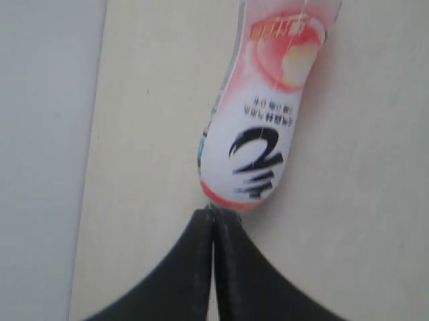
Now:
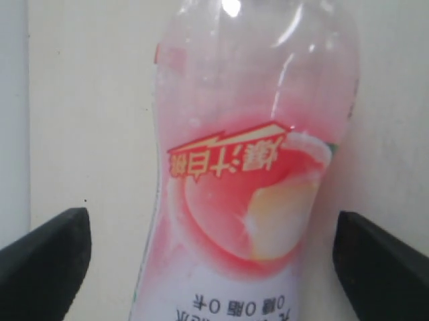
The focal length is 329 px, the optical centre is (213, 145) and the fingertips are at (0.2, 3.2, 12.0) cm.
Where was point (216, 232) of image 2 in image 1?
[268, 68]
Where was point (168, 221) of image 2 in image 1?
[244, 64]
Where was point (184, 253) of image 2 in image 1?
[251, 78]
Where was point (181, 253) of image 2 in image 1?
[249, 77]
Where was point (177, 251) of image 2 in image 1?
[247, 77]
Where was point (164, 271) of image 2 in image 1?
[240, 87]
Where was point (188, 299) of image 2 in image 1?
[251, 100]
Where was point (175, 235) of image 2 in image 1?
[247, 69]
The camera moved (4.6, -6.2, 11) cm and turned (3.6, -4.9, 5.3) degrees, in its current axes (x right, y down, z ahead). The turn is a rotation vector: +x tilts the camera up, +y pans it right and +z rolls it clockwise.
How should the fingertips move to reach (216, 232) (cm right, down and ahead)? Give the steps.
Match in image 1: (268, 68)
Lens distortion: small
Corrected for the turn = (268, 68) rotated by (-3.6, 4.9, -5.3) degrees = (290, 82)
Shift in y = 82 − 232 = -150 px
Pixels from centre = 82 − 145 = -63 px
Depth = (focal length × move down − pixels from centre × move ahead) ÷ shift = (329 × (-6.2) − (-63) × 11) ÷ (-150) = (-2039.8 − (-693)) ÷ (-150) = -1346.8 ÷ (-150) = 9.0 cm
Right of the camera = (x − centre x) × depth ÷ focal length = (216 − 213) × 9.0 ÷ 329 = 0.1 cm
Down from the camera = (y − centre y) × depth ÷ focal length = (232 − 145) × 9.0 ÷ 329 = 2.4 cm
From the fingertips = (right, down, depth) − fingertips = (0.1, 2.4, 9.0) − (0.2, 3.2, 12.0) = (-0.1, -0.8, -3.0) cm
Between the fingers? maybe
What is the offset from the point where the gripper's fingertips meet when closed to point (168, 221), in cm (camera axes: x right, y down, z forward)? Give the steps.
Match in image 1: (244, 64)
Lens distortion: small
Corrected for the turn = (244, 64) rotated by (-3.6, 4.9, -5.3) degrees = (265, 81)
Shift in y = 81 − 221 = -140 px
Pixels from centre = 81 − 145 = -64 px
Depth = (focal length × move down − pixels from centre × move ahead) ÷ shift = (329 × (-6.2) − (-64) × 11) ÷ (-140) = (-2039.8 − (-704)) ÷ (-140) = -1335.8 ÷ (-140) = 9.5 cm
Right of the camera = (x − centre x) × depth ÷ focal length = (168 − 213) × 9.5 ÷ 329 = -1.3 cm
Down from the camera = (y − centre y) × depth ÷ focal length = (221 − 145) × 9.5 ÷ 329 = 2.2 cm
From the fingertips = (right, down, depth) − fingertips = (-1.3, 2.2, 9.5) − (0.2, 3.2, 12.0) = (-1.5, -1.0, -2.5) cm
Between the fingers? maybe
